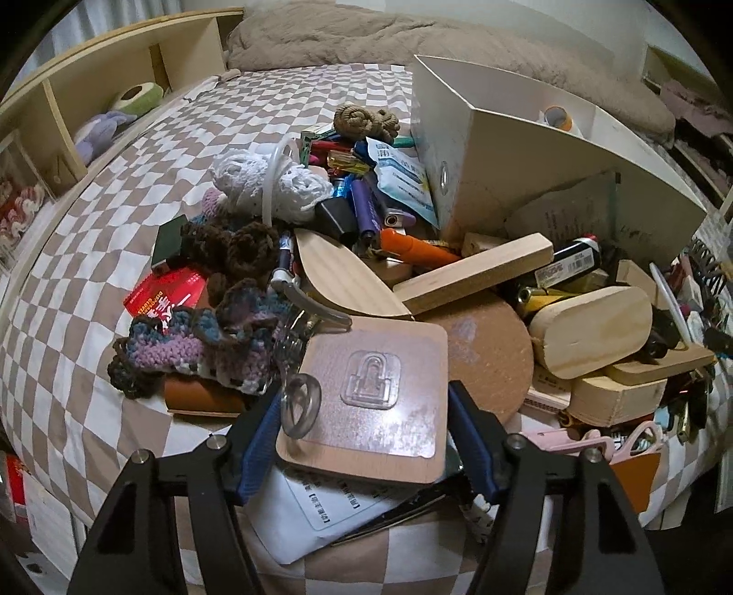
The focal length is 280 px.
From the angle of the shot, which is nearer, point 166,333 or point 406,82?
point 166,333

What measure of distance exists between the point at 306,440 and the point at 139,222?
0.926 ft

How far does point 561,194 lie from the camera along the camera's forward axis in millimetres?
138

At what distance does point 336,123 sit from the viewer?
0.245m

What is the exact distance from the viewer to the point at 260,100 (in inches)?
16.70

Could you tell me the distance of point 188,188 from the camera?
24.3 cm

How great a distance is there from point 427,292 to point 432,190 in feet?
0.416

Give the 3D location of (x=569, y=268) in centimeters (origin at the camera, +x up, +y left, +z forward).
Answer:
(2.8, -12.8, 13.9)

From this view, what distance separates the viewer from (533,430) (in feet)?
0.429

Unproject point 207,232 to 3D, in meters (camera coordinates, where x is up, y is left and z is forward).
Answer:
(0.052, 0.099, 0.155)

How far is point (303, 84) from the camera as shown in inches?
18.92

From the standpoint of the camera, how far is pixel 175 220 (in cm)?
19.9

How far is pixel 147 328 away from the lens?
0.362 ft

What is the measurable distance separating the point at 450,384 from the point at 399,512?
0.063 metres

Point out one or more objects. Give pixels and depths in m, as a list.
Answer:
- wooden block [472, 273]: 0.142 m
- bed [138, 192]: 0.245 m
- round cork disc [486, 353]: 0.136 m
- square wooden board [367, 394]: 0.104 m

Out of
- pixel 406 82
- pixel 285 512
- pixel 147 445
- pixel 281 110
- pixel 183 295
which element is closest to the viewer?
pixel 285 512

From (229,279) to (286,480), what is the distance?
118 mm

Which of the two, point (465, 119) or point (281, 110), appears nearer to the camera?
point (465, 119)
